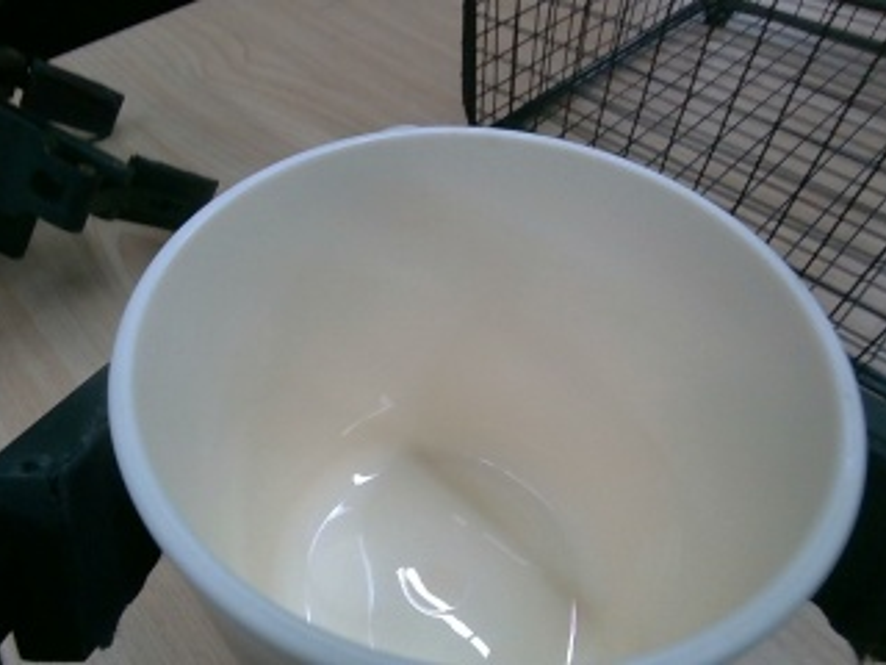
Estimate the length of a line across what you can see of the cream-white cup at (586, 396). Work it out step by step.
Real size ≈ 8.1 cm
Edge pixels: (109, 396), (859, 396)
Size in pixels = 859 − 109 = 750 px
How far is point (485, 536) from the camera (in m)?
0.129
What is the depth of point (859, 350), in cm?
19.7
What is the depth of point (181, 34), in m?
0.360
